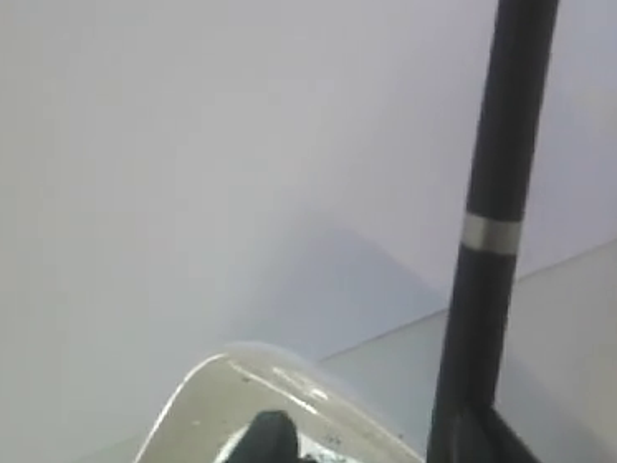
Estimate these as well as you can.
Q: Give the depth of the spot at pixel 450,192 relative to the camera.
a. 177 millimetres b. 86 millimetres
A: a
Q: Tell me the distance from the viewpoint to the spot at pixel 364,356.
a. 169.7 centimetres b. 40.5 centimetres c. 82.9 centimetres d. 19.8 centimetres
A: d
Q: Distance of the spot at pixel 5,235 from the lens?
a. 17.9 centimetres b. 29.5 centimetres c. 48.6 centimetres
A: b
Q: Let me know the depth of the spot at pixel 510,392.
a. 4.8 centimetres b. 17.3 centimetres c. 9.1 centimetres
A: b
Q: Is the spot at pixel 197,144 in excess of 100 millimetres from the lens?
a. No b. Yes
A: b
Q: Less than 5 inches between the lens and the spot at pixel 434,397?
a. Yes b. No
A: b
